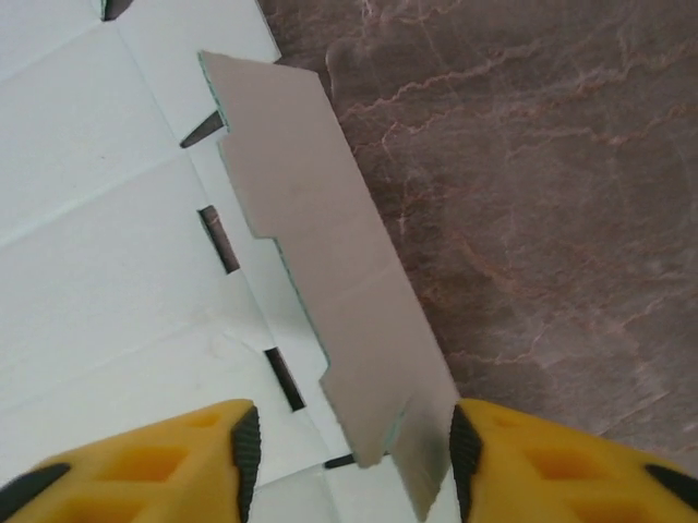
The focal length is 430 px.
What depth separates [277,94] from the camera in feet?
0.295

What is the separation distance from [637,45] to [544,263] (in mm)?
60

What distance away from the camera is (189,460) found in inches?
2.56

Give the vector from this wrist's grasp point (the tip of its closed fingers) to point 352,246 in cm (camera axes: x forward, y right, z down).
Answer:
(0.1, -0.1, -3.8)

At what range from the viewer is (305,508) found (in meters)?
0.136

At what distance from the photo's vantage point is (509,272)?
0.393 ft

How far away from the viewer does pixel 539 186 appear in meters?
0.116

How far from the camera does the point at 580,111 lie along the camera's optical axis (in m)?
0.112

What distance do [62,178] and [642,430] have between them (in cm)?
18.8

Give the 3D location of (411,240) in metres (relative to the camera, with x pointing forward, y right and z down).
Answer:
(0.121, 0.016, -0.005)

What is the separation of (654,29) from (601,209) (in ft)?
0.153

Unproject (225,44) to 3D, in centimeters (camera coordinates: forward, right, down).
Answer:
(11.7, -3.6, -5.9)

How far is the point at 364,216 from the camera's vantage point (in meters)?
0.105

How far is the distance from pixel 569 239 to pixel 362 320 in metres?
0.068

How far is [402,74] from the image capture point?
0.375 ft

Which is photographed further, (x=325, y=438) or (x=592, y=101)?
(x=325, y=438)

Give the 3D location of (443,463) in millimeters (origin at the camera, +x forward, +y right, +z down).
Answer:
(96, 20, 47)

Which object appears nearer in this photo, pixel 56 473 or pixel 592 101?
pixel 56 473

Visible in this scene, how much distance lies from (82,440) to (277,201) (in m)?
0.123

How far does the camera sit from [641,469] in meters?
0.062

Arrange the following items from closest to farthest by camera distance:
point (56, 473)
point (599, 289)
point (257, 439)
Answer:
1. point (56, 473)
2. point (257, 439)
3. point (599, 289)

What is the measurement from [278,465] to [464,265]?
0.086m

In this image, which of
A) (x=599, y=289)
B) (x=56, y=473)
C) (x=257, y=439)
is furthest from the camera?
(x=599, y=289)

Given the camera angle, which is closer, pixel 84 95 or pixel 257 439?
pixel 257 439

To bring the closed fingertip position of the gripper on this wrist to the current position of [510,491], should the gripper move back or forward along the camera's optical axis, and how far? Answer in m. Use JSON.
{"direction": "back", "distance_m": 0.033}

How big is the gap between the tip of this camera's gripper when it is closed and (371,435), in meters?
0.018

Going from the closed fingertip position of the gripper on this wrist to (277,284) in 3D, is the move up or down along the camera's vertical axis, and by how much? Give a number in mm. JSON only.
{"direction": "up", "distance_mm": 27}
